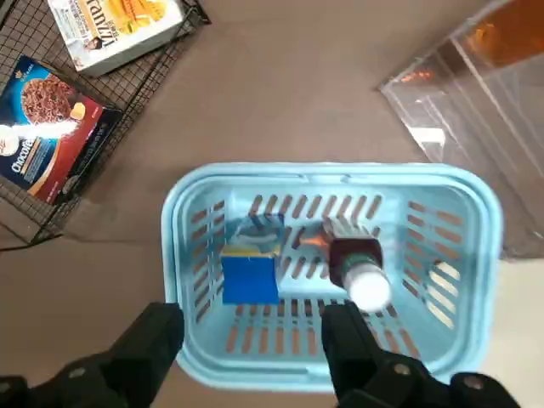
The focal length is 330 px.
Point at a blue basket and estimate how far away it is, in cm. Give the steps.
Position in the image: (330, 174)
Endpoints: (163, 277), (495, 278)
Span in pixels = sqrt((495 - 163)**2 + (278 - 277)**2) = 332 px
True span ~ 32.2 cm
Distance = focal length * true span / span in pixels = 330 * 32.2 / 332 = 32.0 cm
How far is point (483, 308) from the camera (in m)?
0.318
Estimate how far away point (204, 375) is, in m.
0.340
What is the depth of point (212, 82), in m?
0.465
